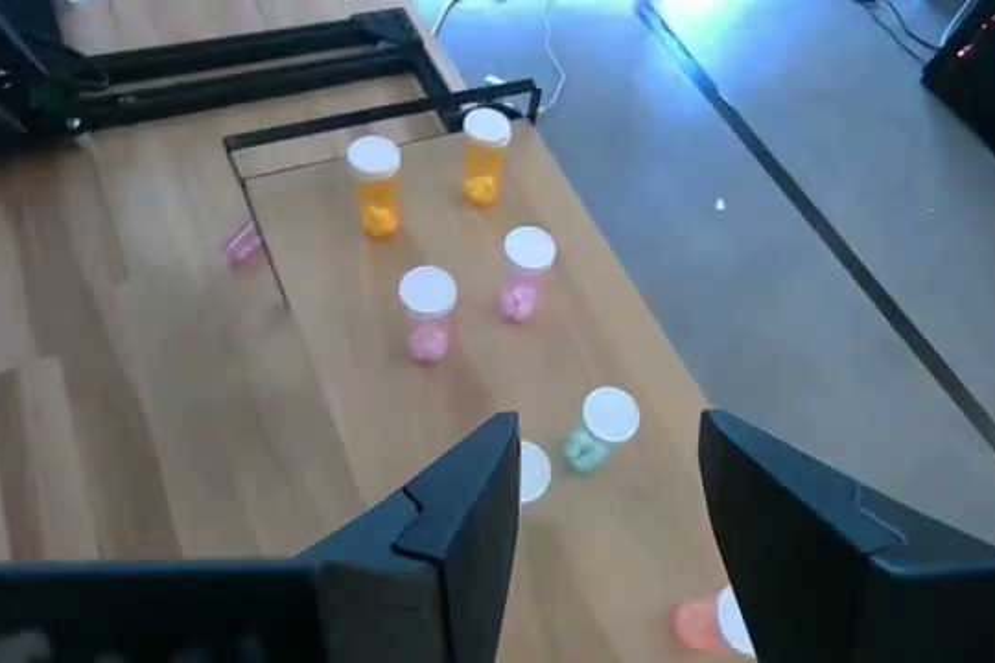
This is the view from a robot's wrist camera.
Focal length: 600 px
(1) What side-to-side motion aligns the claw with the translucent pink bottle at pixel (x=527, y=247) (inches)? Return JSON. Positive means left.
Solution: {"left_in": 1.1}
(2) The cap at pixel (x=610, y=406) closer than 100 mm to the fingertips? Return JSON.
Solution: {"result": false}
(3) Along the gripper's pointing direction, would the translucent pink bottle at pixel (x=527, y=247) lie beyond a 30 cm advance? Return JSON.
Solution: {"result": false}
